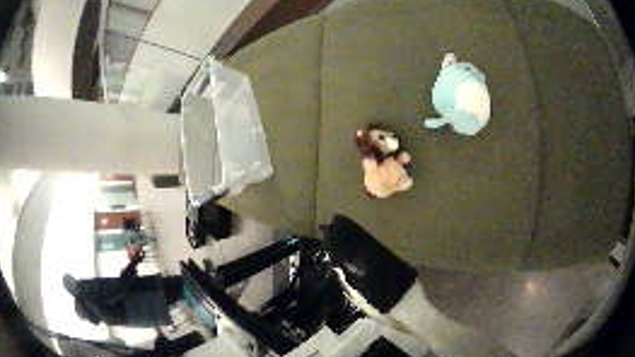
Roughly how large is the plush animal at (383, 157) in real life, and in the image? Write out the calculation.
True size ≈ 13.1 cm
Opposite edges: (377, 127), (391, 193)
Size in the image = √((391 - 377)² + (193 - 127)²) = 67 px
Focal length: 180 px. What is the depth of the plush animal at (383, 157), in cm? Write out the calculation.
Depth = focal length × true size / size in the image = 180 × 13.1 / 67 = 35.2 cm
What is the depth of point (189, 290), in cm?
39.5
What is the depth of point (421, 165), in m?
0.36
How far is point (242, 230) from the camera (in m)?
1.40
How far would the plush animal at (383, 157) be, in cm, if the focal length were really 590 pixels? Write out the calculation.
Depth = focal length × true size / size in the image = 590 × 13.1 / 67 = 115.4 cm
